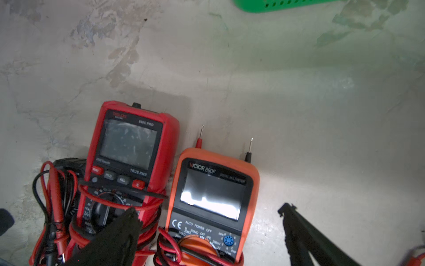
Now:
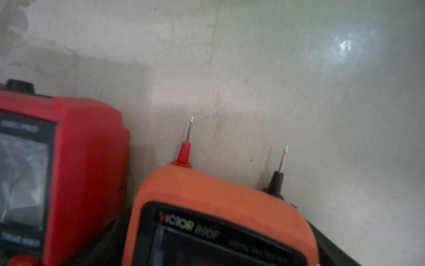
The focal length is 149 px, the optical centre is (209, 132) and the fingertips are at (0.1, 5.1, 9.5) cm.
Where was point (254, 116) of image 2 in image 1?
[247, 128]
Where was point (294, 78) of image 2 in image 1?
[270, 110]
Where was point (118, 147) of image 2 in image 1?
[176, 137]
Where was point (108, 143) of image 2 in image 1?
[174, 134]
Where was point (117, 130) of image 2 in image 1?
[177, 129]
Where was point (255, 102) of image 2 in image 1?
[249, 121]
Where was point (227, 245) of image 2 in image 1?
[218, 176]
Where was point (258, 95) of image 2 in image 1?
[250, 118]
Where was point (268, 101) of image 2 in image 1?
[256, 121]
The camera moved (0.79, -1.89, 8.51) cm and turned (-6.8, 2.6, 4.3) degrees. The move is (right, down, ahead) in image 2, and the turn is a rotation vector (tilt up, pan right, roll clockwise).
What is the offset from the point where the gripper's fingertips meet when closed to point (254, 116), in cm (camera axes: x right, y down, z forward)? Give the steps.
Match in image 1: (247, 128)
Lens distortion: small
Without the rotation = (247, 128) rotated by (6.8, -2.6, -4.3) degrees = (239, 108)
Disparity in x = 239 − 254 = -15 px
Pixels from centre = 239 − 209 = 30 px
Depth = (focal length × move right − pixels from centre × move ahead) ÷ disparity = (149 × 0.79 − 30 × 8.51) ÷ (-15) = (117.71 − 255.3) ÷ (-15) = -137.59 ÷ (-15) = 9.2 cm
Right of the camera = (x − centre x) × depth ÷ focal length = (254 − 209) × 9.2 ÷ 149 = 2.8 cm
Down from the camera = (y − centre y) × depth ÷ focal length = (116 − 132) × 9.2 ÷ 149 = -1.0 cm
Offset = (right, down, depth) − fingertips = (2.8, -1.0, 9.2) − (0.1, 5.1, 9.5) = (2.7, -6.1, -0.3) cm
Is that point where the fingertips would close? no
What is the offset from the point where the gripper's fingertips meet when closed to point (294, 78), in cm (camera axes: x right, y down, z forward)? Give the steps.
Match in image 1: (270, 110)
Lens distortion: small
Without the rotation = (270, 110) rotated by (6.8, -2.6, -4.3) degrees = (261, 88)
Disparity in x = 261 − 294 = -33 px
Pixels from centre = 261 − 209 = 52 px
Depth = (focal length × move right − pixels from centre × move ahead) ÷ disparity = (149 × 0.79 − 52 × 8.51) ÷ (-33) = (117.71 − 442.52) ÷ (-33) = -324.81 ÷ (-33) = 9.8 cm
Right of the camera ≈ 5.7 cm
Down from the camera ≈ -3.3 cm
Offset = (right, down, depth) − fingertips = (5.7, -3.3, 9.8) − (0.1, 5.1, 9.5) = (5.6, -8.4, 0.3) cm
Is that point where the fingertips would close? no
